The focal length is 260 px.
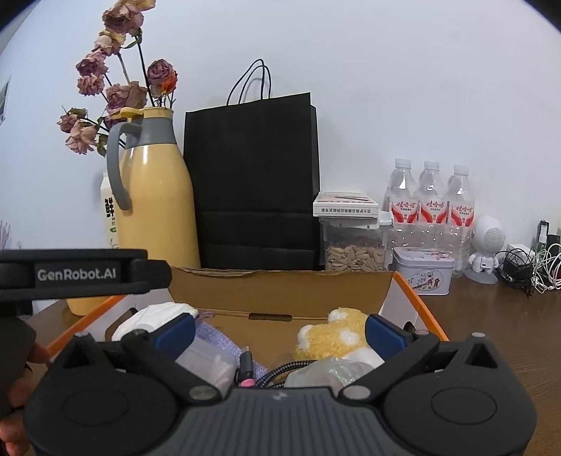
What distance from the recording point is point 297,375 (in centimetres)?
14.0

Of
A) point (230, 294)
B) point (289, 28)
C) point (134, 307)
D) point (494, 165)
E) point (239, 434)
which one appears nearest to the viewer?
point (239, 434)

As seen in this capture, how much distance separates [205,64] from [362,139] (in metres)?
0.407

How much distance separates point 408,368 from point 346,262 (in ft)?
1.179

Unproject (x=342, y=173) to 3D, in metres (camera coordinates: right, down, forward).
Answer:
(0.125, -0.112, 0.516)

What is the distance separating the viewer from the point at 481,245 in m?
0.413

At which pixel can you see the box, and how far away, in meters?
(280, 288), 0.328 meters

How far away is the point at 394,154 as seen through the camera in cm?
48.1

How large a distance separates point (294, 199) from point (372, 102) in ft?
0.888

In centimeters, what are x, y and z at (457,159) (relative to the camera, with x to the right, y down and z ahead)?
(36.9, -15.4, 44.6)

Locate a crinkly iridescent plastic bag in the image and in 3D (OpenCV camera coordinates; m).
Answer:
(326, 375), at (0.025, 0.079, 0.124)

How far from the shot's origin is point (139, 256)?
0.098 metres

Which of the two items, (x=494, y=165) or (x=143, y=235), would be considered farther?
(x=494, y=165)

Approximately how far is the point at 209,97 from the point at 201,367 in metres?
0.563

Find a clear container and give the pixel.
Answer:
(209, 362)

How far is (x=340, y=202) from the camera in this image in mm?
374

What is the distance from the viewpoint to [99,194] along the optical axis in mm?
682

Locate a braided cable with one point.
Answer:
(276, 371)

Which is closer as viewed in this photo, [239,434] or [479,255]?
[239,434]

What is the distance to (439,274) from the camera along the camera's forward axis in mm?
373

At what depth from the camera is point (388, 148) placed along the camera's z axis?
48.2 centimetres

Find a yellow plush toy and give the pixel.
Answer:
(333, 337)
